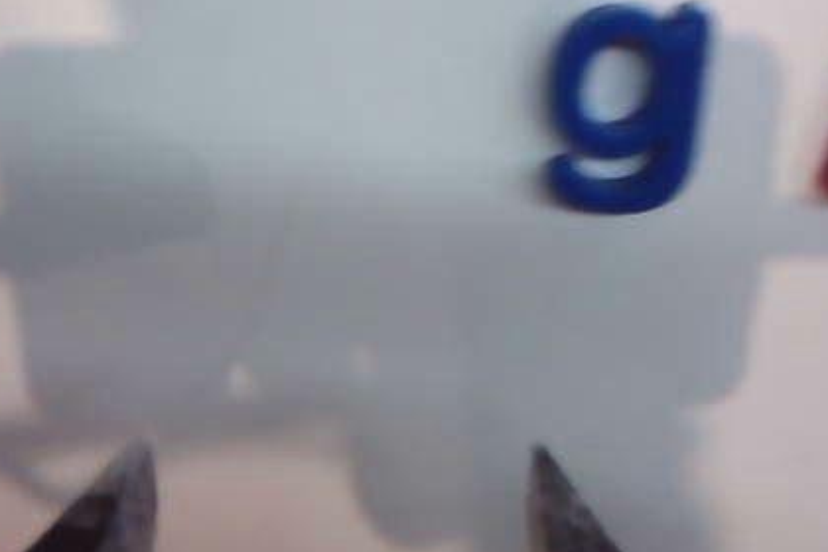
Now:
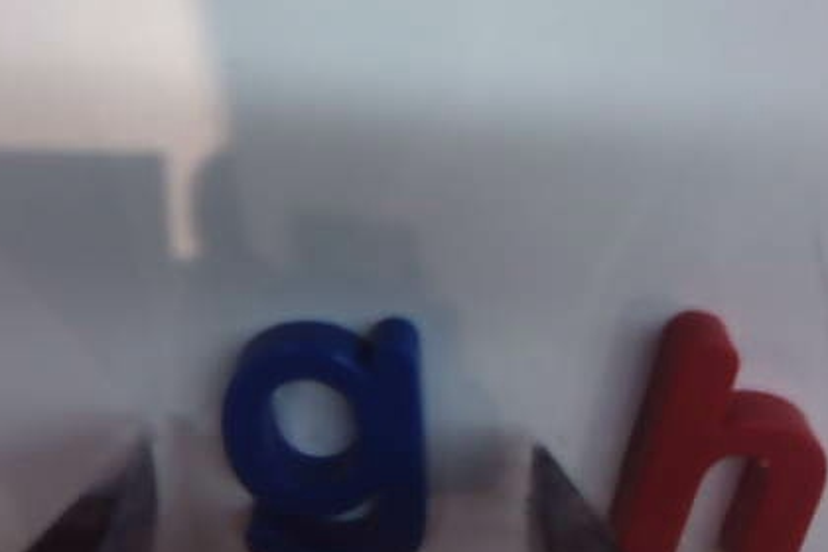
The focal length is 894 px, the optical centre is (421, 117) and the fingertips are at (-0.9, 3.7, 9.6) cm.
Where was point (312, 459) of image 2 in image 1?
[605, 122]
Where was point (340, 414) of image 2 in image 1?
[634, 83]
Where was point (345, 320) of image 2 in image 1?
[653, 1]
